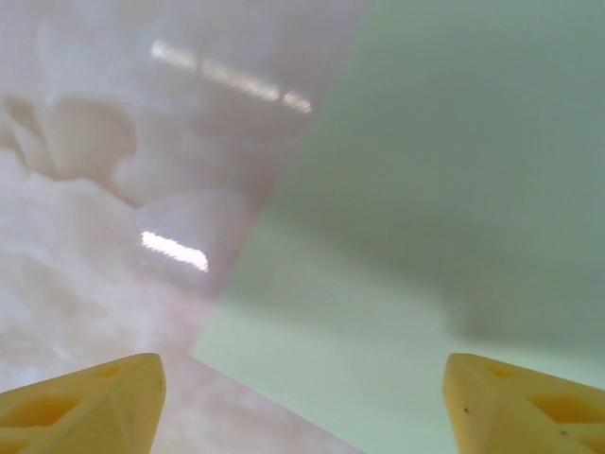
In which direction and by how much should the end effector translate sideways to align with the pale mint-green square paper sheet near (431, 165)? Right 3.1 centimetres.
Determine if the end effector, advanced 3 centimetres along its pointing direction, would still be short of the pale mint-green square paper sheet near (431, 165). No.
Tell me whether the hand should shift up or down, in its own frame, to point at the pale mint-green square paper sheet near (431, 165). Up.
